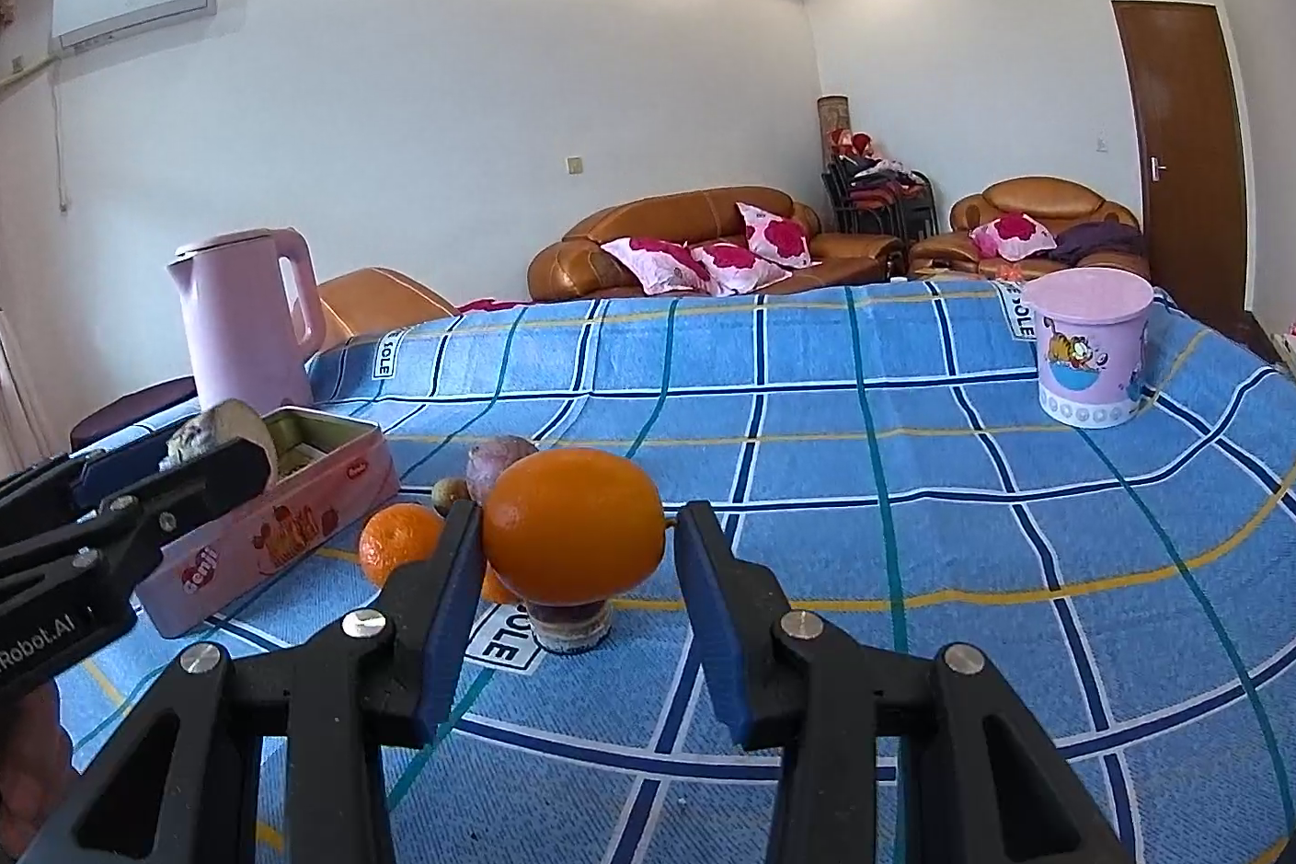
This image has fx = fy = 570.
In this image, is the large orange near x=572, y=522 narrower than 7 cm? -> Yes.
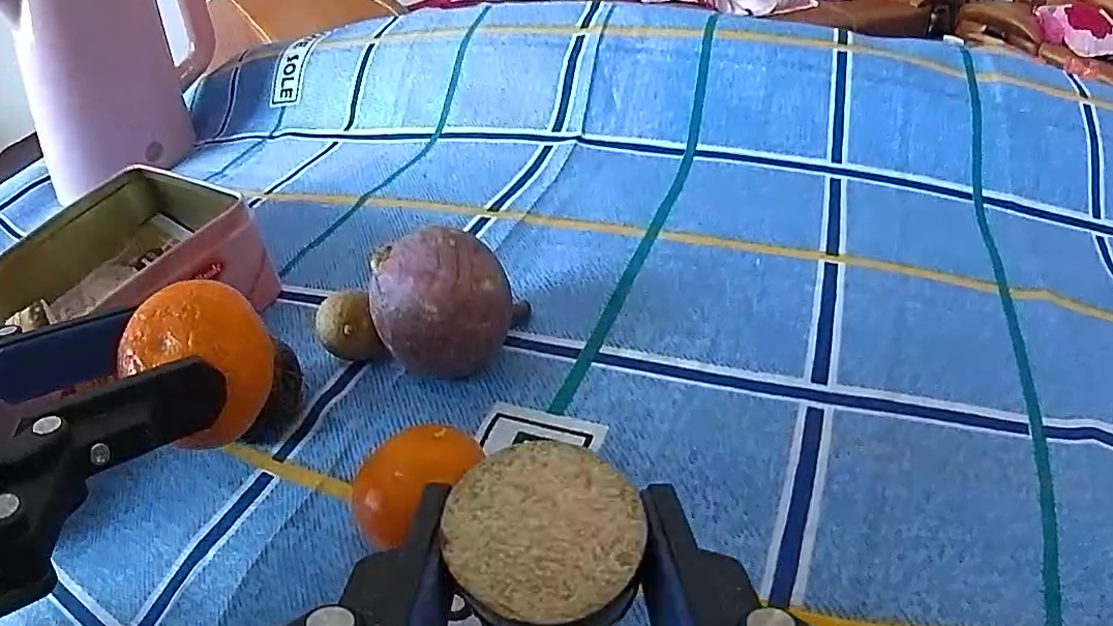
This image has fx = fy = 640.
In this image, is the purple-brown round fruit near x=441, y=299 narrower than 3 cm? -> No.
